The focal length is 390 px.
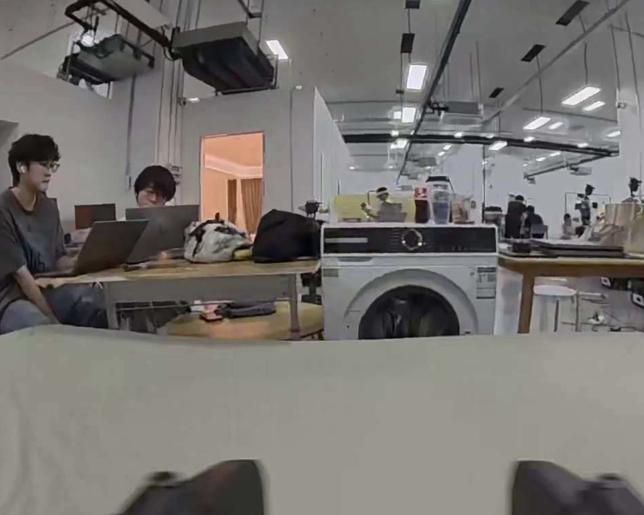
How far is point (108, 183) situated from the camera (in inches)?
212.74

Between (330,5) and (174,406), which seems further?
(330,5)

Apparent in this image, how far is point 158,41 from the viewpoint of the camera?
4.843m

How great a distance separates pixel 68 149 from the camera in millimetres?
4621

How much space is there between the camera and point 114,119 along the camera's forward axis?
17.923ft

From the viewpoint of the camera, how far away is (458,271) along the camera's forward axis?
1193mm

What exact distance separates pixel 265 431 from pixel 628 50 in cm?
728.1

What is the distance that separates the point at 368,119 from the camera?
8.140 meters

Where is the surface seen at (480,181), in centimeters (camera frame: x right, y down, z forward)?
(321.5, -163.4, 745.6)

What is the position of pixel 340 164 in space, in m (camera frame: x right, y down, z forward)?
(0.346, -1.947, 8.020)

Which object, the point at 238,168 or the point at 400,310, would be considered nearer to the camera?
the point at 400,310

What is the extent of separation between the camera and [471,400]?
1.839 feet

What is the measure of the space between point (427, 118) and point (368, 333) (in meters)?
7.679

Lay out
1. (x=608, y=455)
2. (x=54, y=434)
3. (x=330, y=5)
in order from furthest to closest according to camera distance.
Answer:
1. (x=330, y=5)
2. (x=54, y=434)
3. (x=608, y=455)

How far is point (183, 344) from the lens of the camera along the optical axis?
0.966 meters

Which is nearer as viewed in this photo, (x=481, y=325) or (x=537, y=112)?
(x=481, y=325)

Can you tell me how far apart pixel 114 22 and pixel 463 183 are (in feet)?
22.514

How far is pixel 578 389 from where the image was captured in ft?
1.772

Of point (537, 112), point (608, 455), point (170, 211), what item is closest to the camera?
point (608, 455)

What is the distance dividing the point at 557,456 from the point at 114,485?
53.9 cm

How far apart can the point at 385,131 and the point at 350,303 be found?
24.641ft

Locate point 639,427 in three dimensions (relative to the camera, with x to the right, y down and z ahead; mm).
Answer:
(443, 236, 382)

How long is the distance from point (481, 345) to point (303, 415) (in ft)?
1.629
